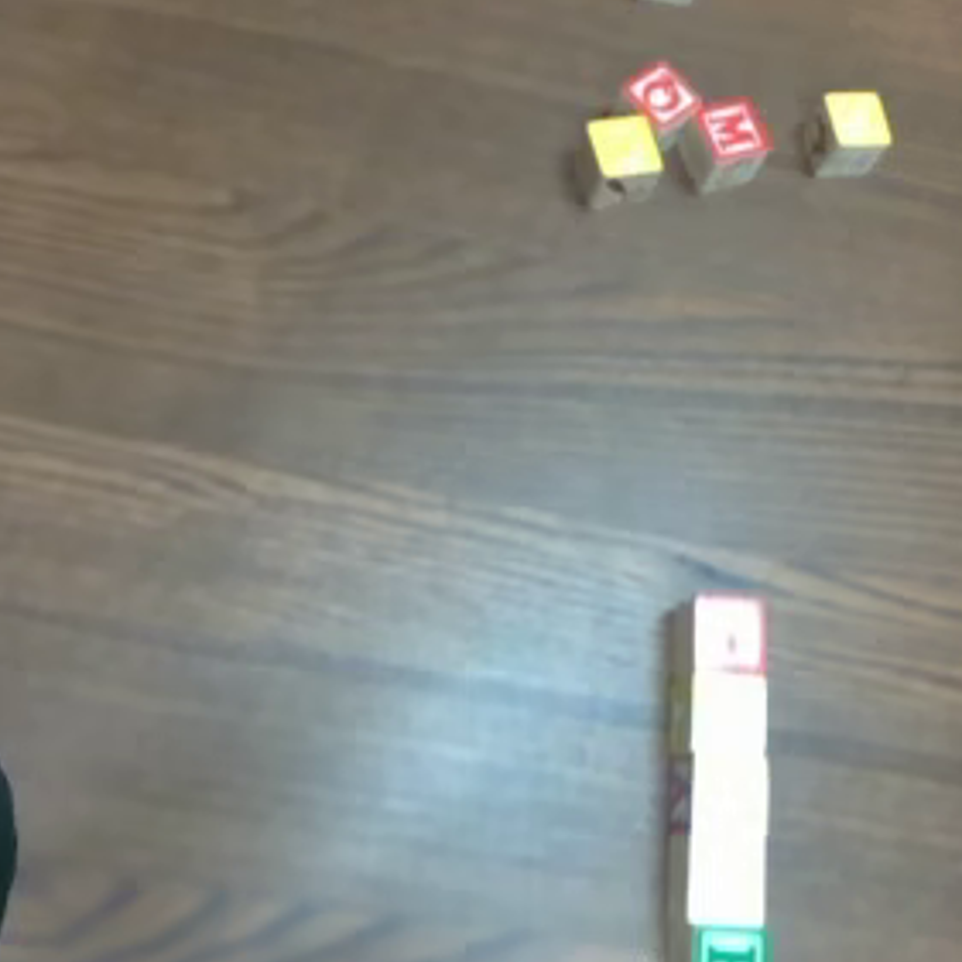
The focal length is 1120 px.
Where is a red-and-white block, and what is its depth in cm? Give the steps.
Pixel: (724, 159)
Edge pixels: (686, 162), (763, 124)
Apparent size = √((763 - 686)² + (162 - 124)²) = 86 px
Real size ≈ 4.0 cm
Depth = focal length × real size / apparent size = 1120 × 4.0 / 86 = 52.1 cm
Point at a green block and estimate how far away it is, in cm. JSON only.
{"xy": [730, 956], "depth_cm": 40.6}
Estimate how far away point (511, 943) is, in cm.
41.9
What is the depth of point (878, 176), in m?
0.578
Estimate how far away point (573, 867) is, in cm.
43.3
